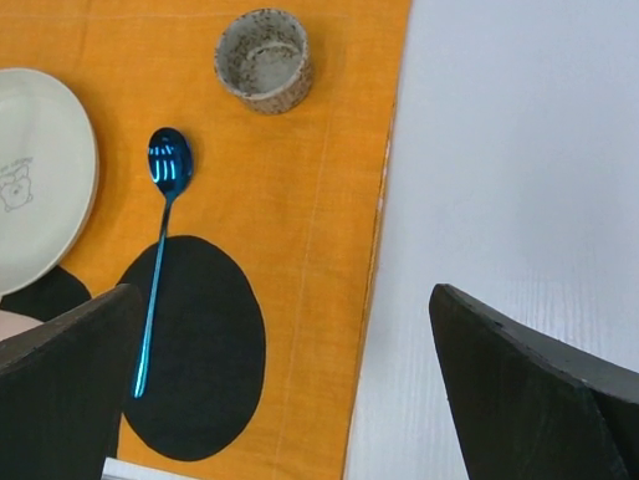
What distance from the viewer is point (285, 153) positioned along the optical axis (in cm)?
36.9

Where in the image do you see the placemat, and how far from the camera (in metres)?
[321,198], 0.359 metres

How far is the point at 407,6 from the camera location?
370 mm

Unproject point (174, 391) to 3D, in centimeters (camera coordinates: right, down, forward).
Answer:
(-10.8, 11.2, 35.8)

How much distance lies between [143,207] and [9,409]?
32.6 cm

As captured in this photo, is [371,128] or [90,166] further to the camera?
[90,166]

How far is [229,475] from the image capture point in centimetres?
34.1

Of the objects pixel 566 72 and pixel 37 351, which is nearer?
pixel 37 351

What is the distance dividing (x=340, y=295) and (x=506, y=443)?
246 millimetres

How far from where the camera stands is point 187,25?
1.334 ft

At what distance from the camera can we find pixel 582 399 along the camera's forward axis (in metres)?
0.076

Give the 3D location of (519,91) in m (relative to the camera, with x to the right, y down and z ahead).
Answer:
(0.141, -0.105, 0.347)

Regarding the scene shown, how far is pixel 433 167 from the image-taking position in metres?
0.350

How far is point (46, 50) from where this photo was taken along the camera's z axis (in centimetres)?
43.3

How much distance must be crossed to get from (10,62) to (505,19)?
0.436 meters

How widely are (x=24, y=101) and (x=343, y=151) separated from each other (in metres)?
0.291

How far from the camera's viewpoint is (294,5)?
1.278ft

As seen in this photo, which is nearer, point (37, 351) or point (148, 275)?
point (37, 351)
